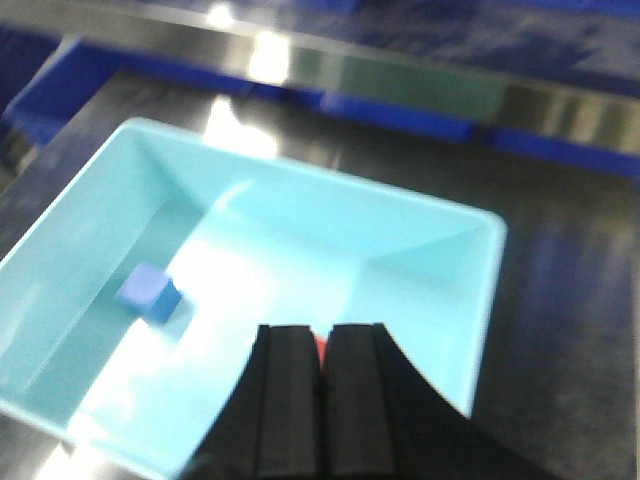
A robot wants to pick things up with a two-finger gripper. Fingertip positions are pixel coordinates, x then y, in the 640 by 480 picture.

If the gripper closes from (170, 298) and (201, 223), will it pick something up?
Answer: No

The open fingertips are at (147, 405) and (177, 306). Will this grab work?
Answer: No

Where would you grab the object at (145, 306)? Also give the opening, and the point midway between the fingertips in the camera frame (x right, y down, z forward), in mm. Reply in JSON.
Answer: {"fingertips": [[135, 347], [170, 261]], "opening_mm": 81, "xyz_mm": [-138, 65, 415]}

